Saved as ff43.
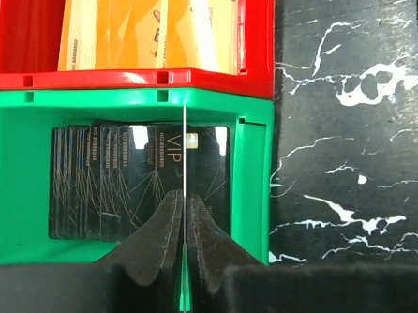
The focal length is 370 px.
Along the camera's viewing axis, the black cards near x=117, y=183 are 0.27 metres out.
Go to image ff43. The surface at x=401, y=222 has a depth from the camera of 0.25 metres.
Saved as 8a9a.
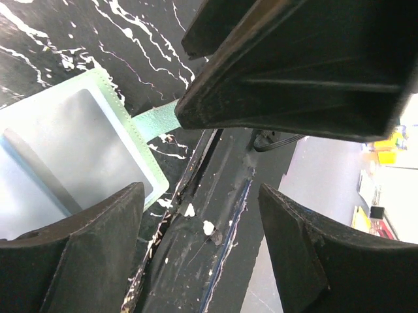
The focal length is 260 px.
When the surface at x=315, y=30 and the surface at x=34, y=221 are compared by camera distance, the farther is the surface at x=34, y=221.
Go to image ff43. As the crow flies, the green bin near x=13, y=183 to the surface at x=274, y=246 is 0.19 metres.
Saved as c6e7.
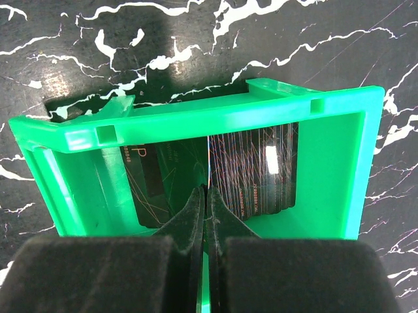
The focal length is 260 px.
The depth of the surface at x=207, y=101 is 0.17 metres.
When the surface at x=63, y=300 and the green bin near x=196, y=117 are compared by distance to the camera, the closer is the surface at x=63, y=300.
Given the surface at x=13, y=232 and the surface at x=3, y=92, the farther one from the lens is the surface at x=13, y=232.
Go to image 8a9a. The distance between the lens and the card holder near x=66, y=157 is 0.15 metres.
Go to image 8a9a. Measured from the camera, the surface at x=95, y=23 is 0.18 metres away.
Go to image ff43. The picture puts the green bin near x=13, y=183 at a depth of 0.25 metres.
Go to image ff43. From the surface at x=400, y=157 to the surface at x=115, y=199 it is 0.20 metres.
